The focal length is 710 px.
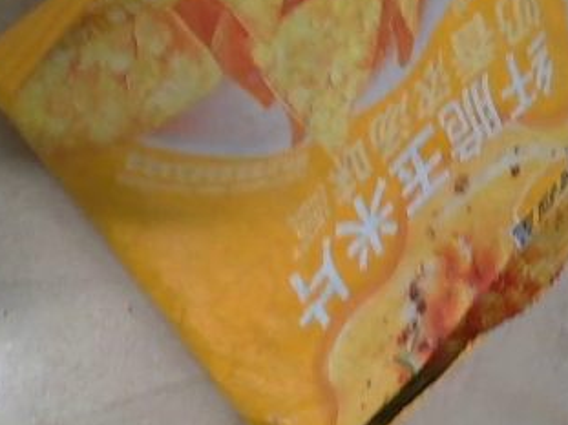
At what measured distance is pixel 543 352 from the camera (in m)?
0.29

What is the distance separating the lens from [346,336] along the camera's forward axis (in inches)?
6.15

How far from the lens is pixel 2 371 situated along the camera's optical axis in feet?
0.39

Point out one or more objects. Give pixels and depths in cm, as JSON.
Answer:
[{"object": "yellow packet", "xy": [305, 143], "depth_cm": 13.2}]

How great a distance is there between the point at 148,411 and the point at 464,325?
0.08 meters

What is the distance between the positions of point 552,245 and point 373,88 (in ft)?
0.29

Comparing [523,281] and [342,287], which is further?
[523,281]

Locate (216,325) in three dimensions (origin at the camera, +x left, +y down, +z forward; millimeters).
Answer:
(13, 21, 133)

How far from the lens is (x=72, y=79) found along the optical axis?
0.10m

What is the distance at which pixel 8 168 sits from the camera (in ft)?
0.36

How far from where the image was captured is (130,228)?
0.377 ft

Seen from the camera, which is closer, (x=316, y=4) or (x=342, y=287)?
(x=316, y=4)

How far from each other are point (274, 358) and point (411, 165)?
0.171 feet

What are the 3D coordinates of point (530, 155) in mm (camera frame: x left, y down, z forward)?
(-62, -14, 180)

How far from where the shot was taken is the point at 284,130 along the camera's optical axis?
0.413 feet

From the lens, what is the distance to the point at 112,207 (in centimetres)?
11.1

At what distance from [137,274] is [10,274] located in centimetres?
2.1

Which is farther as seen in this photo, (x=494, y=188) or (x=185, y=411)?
(x=494, y=188)
